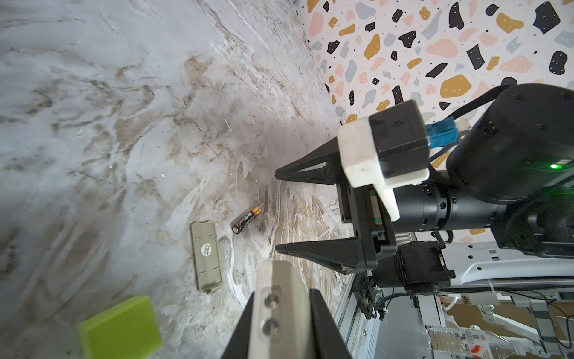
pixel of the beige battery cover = (206, 256)
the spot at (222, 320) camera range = 19cm
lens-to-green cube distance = 11cm
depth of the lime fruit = not in this picture
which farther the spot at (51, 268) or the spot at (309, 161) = the spot at (309, 161)
